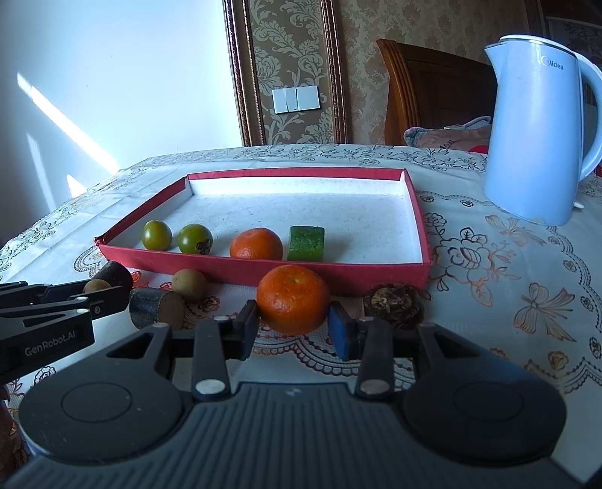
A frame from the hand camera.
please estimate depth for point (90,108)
73.0 centimetres.
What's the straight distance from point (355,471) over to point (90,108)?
113.1 centimetres.
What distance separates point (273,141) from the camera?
97.6 centimetres.
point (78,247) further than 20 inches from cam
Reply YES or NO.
NO.
